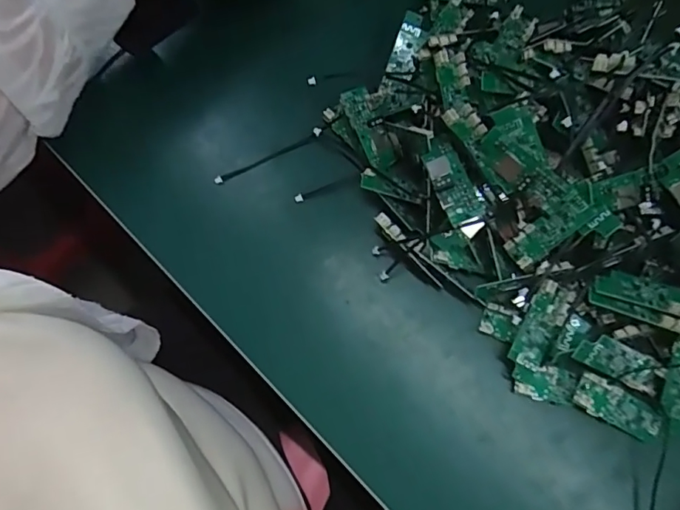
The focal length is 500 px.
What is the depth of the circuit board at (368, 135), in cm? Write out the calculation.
Opposite edges: (348, 90), (388, 169)
Real size ≈ 6.9 cm
Size in the image = √((388 - 348)² + (169 - 90)²) = 89 px
Depth = focal length × real size / size in the image = 500 × 6.9 / 89 = 38.8 cm
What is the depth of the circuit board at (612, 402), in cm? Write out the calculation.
Opposite edges: (576, 387), (660, 429)
Real size ≈ 6.2 cm
Size in the image = √((660 - 576)² + (429 - 387)²) = 94 px
Depth = focal length × real size / size in the image = 500 × 6.2 / 94 = 33.0 cm
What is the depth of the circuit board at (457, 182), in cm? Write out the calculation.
Opposite edges: (432, 140), (475, 219)
Real size ≈ 6.1 cm
Size in the image = √((475 - 432)² + (219 - 140)²) = 90 px
Depth = focal length × real size / size in the image = 500 × 6.1 / 90 = 33.9 cm
